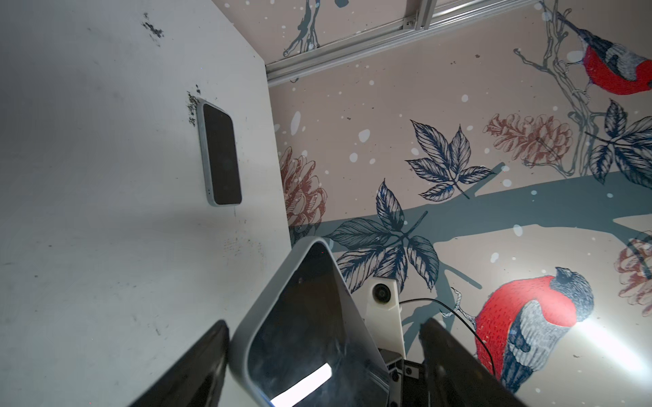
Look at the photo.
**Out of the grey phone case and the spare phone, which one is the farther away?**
spare phone

